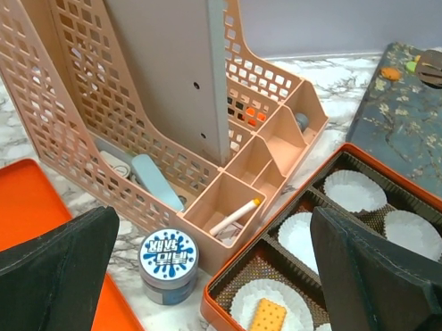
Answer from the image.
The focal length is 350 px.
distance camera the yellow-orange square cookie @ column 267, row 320 392mm
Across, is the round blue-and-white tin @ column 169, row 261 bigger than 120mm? no
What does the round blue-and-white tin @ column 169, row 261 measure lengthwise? 87mm
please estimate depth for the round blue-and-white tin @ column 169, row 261 365mm
